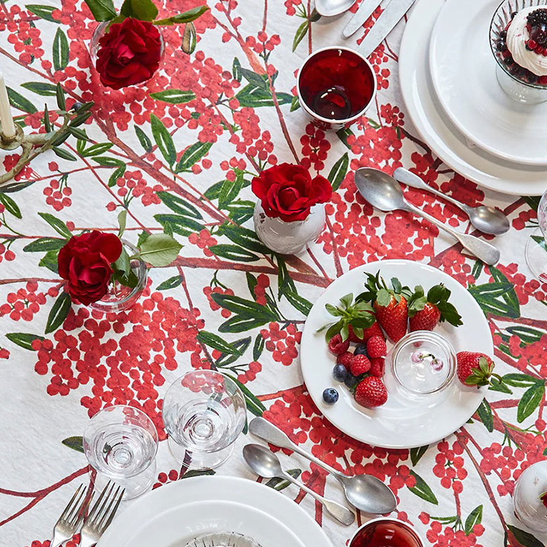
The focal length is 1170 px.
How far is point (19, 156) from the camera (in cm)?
131.9
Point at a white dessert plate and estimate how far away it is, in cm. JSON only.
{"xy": [396, 410], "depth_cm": 129.0}
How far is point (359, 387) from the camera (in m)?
1.275
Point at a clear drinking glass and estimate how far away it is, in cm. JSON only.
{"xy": [204, 418], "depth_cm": 129.2}
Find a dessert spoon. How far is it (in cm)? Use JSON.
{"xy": [351, 485], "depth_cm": 128.2}
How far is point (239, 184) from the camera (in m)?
1.335
